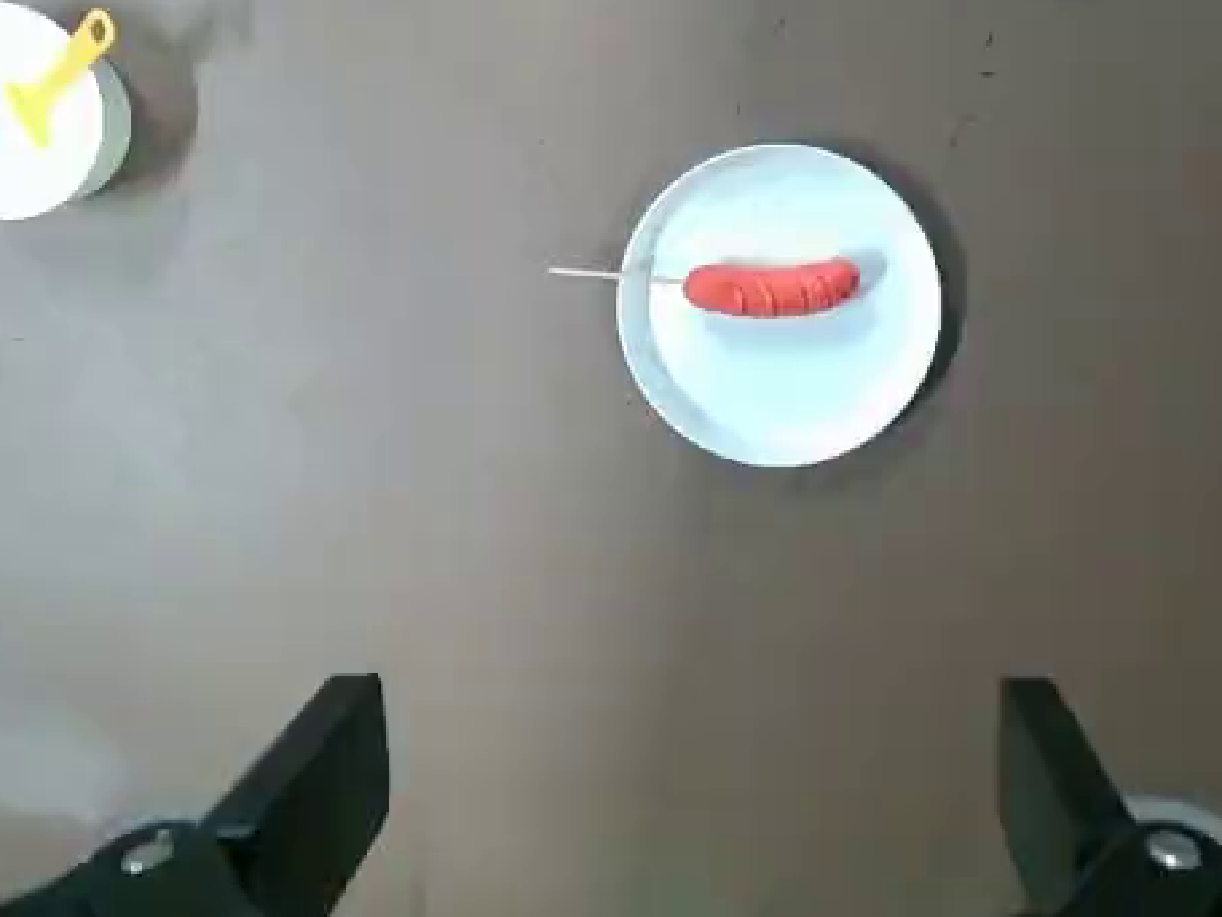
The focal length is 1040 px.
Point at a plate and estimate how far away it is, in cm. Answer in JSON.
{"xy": [767, 392], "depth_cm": 61.2}
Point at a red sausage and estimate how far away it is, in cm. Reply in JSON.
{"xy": [732, 290], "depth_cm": 57.8}
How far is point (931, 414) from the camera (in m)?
0.612
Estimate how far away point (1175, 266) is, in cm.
59.7
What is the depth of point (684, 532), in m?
0.626
